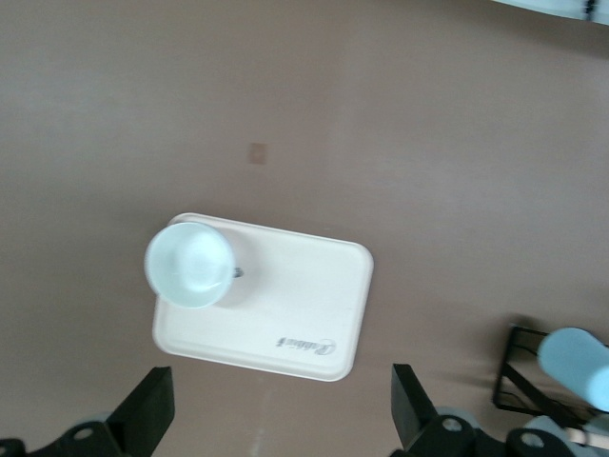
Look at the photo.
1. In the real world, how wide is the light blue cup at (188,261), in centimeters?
12.2 cm
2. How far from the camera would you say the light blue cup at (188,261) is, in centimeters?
53.9 cm
